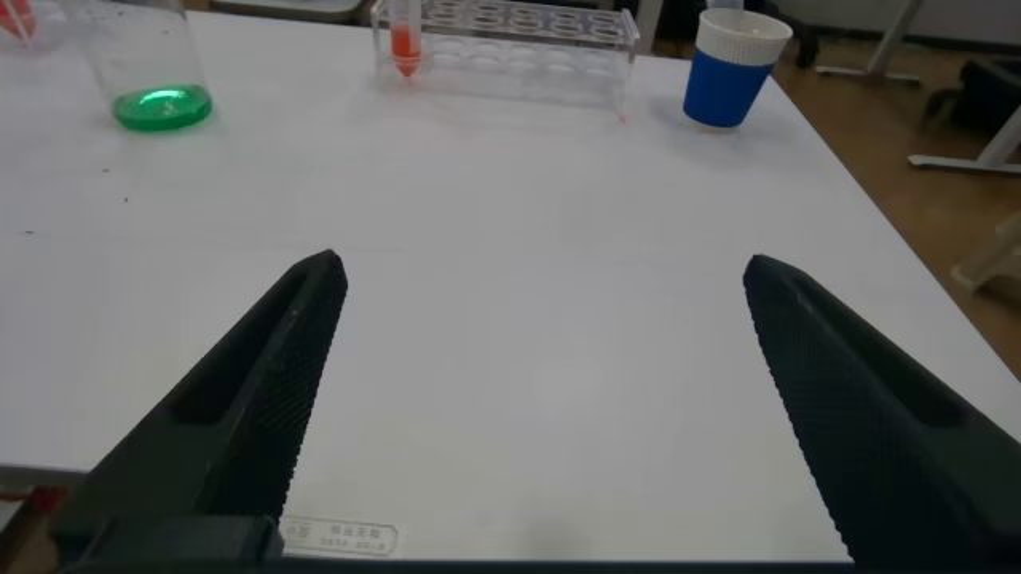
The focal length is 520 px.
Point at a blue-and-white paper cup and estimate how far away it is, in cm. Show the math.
Pixel: (742, 39)
Endpoints: (693, 61), (768, 76)
Size in pixels = √((768 − 693)² + (76 − 61)²) = 76 px
Actual size ≈ 6.6 cm
Distance = focal length × actual size / size in pixels = 520 × 6.6 / 76 = 45.2 cm
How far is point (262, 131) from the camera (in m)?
0.434
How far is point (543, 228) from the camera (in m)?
0.370
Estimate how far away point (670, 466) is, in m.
0.247
